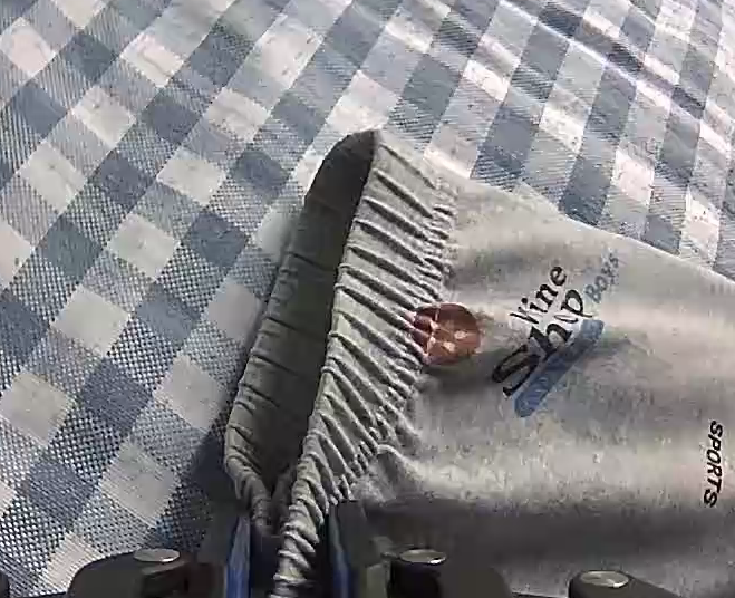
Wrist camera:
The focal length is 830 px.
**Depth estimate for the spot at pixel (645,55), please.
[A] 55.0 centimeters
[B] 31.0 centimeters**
B

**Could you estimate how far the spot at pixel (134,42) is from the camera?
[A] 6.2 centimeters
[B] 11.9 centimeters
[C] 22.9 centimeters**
C

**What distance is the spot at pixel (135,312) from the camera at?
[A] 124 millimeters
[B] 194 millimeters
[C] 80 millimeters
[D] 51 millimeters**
B

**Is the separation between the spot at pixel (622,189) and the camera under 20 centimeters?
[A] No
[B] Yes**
A

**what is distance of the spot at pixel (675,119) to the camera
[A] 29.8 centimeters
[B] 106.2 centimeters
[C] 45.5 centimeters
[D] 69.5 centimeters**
A

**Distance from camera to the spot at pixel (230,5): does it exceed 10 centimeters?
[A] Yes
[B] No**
A

